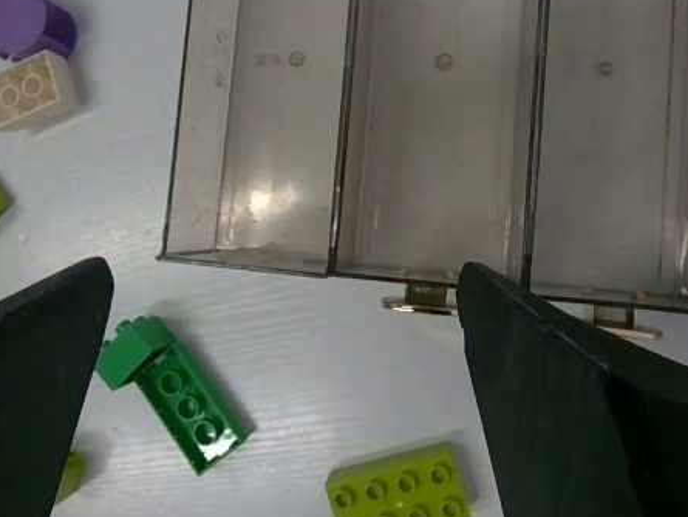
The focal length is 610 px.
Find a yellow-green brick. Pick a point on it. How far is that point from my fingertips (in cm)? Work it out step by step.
Where the fingertips would meet: at (281, 276), depth ≈ 14.9 cm
Yellow-green brick: at (399, 494), depth ≈ 29.1 cm
Forward = object depth - fingertip depth = 29.1 - 14.9 = 14.2 cm
Right of the fingertips ≈ 5.2 cm
Down from the fingertips ≈ 12.3 cm
Distance = √(forward² + right² + down²) = √(14.2² + 5.2² + 12.3²) = 19.5 cm
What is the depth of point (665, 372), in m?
0.082
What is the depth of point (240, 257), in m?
0.308
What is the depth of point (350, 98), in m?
0.264
